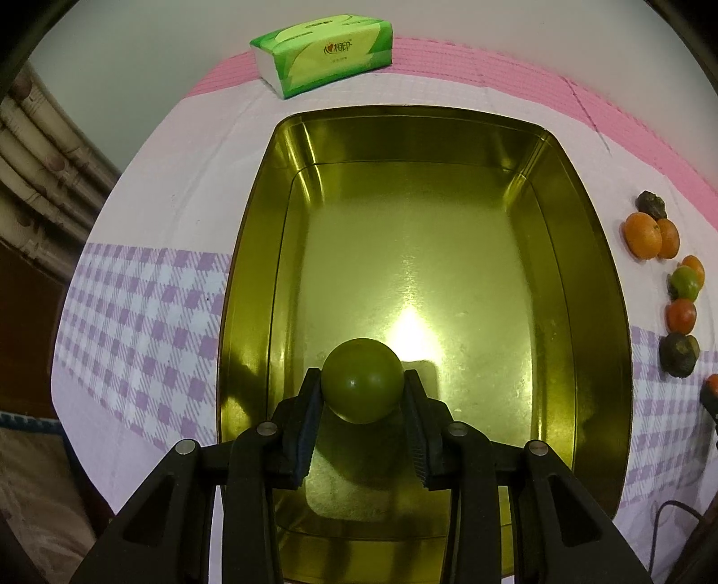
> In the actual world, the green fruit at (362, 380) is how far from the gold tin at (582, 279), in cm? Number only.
13.0
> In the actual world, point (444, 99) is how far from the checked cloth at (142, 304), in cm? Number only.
31.3
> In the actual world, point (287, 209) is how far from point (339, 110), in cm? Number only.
6.9
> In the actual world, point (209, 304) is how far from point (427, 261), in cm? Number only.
13.3
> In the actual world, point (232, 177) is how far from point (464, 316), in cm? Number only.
19.3
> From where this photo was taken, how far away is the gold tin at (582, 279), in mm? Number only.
116
